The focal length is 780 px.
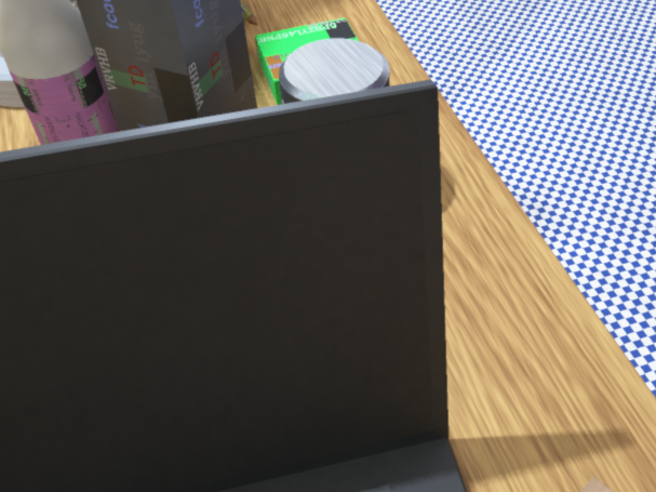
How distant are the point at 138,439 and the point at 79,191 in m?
0.14

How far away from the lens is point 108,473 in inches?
15.64

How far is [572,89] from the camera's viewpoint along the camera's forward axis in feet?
5.57

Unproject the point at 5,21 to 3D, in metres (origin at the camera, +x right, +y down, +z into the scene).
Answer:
(-0.204, -0.143, 0.504)

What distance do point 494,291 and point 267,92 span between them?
288mm

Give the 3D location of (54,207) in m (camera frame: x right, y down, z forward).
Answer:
(-0.108, -0.015, 0.314)

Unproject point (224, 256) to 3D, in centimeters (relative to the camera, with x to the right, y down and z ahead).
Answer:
(-4.5, 0.5, 34.1)

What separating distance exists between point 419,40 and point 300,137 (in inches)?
63.99

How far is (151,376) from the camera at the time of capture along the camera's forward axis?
369 mm

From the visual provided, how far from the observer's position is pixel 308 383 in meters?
0.39

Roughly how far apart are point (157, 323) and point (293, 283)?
2.50 inches

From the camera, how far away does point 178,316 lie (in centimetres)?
35.4

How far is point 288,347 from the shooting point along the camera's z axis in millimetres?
376

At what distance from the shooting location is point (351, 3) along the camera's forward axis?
0.78m

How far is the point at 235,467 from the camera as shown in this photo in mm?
413

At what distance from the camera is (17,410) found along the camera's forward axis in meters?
0.36

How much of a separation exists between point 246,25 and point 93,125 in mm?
256
